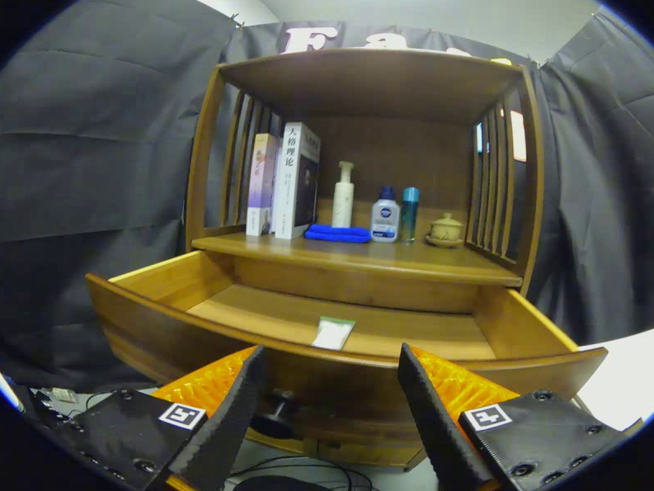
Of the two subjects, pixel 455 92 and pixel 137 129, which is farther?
pixel 137 129

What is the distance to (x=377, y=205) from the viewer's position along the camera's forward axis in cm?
57.6

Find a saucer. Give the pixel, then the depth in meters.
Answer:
(444, 243), 0.557 meters

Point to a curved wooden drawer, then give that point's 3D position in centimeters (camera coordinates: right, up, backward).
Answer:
[178,332], at (-12.7, -8.4, -19.5)

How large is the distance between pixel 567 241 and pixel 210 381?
3.922 feet

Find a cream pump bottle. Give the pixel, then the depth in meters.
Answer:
[344,195], 0.597 meters

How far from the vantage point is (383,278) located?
462 millimetres

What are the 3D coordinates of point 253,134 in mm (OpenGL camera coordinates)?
(-173, 295, -563)

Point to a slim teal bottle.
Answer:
(409, 213)

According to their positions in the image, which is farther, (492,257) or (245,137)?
(245,137)

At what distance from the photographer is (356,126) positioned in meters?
0.674

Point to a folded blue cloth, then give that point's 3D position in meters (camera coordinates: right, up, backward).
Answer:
(338, 233), at (0.023, 0.027, -0.551)

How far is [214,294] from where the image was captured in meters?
0.478

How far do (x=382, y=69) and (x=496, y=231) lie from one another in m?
0.402

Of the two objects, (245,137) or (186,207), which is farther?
(245,137)

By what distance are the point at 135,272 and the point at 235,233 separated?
0.878 ft

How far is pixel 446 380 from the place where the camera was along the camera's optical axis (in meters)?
0.097

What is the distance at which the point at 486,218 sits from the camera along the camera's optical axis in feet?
1.663

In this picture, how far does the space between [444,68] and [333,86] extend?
236 millimetres

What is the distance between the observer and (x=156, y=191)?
0.835 metres

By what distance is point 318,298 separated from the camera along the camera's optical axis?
506mm

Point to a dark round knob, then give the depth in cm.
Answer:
(278, 412), 16.0 cm

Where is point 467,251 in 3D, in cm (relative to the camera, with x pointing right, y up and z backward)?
(30.3, -1.5, -53.1)
